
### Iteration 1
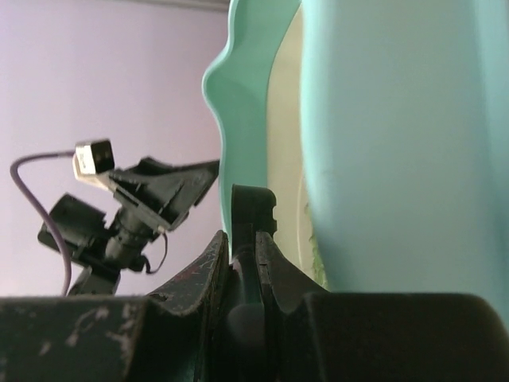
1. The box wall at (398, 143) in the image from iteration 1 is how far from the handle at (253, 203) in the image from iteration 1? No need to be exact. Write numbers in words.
Nine centimetres.
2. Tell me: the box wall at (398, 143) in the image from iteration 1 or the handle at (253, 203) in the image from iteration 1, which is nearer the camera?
The box wall.

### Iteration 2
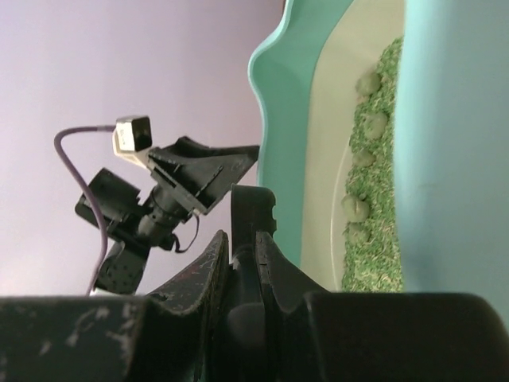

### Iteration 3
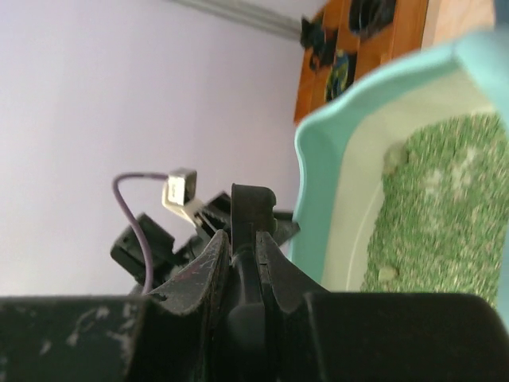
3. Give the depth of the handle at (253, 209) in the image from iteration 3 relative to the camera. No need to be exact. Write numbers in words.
Eighteen centimetres.
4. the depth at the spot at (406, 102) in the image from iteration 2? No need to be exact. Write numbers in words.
Twelve centimetres.
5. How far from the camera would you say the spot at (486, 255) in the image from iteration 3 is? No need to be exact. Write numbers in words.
Twenty-nine centimetres.
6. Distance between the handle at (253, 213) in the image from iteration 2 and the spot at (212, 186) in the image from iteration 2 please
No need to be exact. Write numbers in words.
Nineteen centimetres.
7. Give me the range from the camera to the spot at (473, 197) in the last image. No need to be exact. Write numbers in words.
Thirty-three centimetres.
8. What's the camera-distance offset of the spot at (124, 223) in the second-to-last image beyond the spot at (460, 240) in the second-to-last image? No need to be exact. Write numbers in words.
Thirty-one centimetres.
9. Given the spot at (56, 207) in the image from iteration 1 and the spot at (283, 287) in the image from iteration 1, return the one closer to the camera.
The spot at (283, 287) in the image from iteration 1.
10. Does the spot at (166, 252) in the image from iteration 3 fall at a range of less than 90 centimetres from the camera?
Yes.
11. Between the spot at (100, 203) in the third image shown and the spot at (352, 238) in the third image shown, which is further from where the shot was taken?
The spot at (100, 203) in the third image shown.
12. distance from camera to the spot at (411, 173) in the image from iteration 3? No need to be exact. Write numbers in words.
Forty-two centimetres.
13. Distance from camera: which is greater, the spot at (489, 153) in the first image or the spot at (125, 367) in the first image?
The spot at (489, 153) in the first image.
